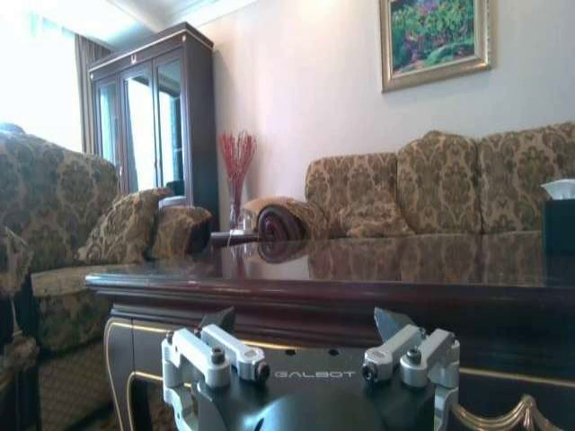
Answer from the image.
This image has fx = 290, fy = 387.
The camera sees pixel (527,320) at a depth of 0.41 meters.
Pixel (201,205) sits 2.83 meters from the camera.
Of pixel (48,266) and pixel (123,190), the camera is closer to pixel (48,266).
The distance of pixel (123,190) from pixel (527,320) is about 3.49 meters.
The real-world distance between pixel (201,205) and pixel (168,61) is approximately 1.14 meters.
